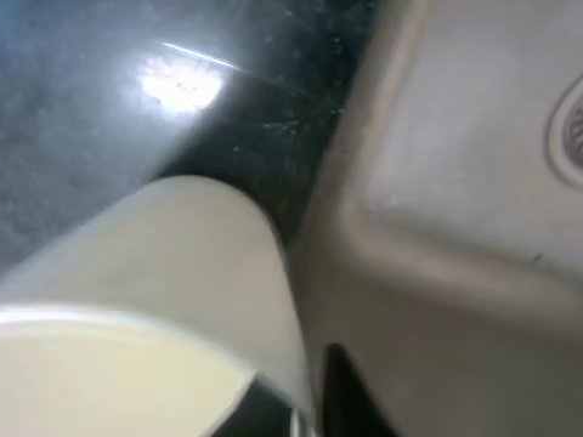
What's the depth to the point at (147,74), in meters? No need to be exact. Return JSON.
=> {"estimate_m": 0.12}
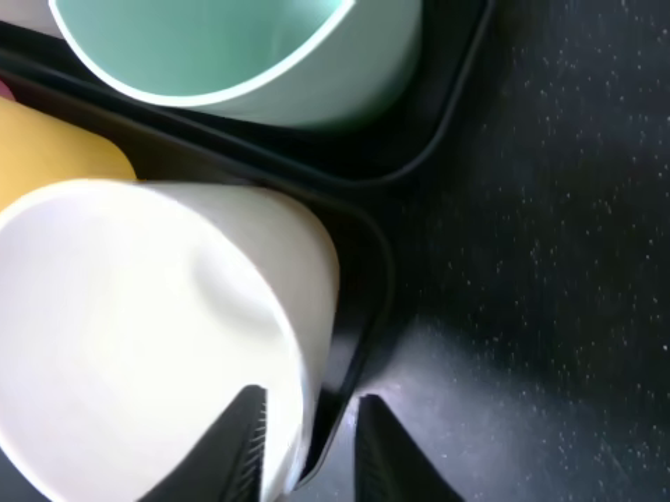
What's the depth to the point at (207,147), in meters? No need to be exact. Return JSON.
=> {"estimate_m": 0.17}
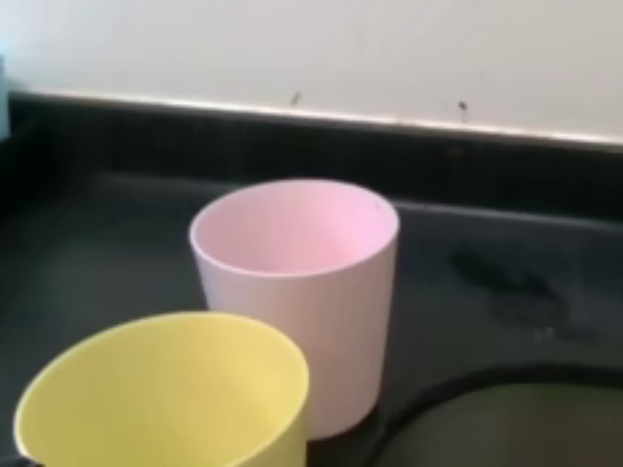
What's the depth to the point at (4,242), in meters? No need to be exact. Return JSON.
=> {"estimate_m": 0.51}
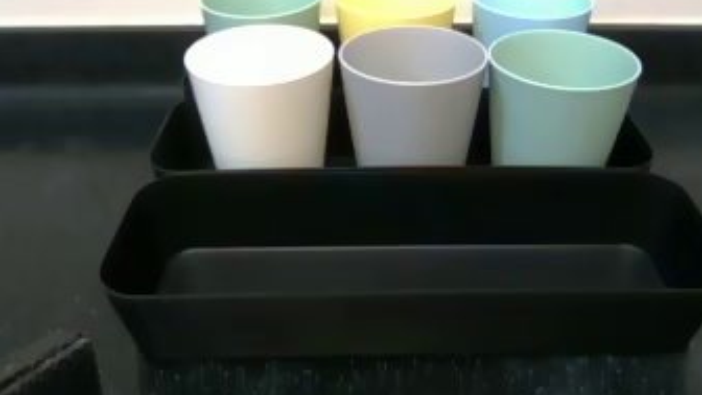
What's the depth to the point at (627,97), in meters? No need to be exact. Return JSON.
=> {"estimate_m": 0.32}
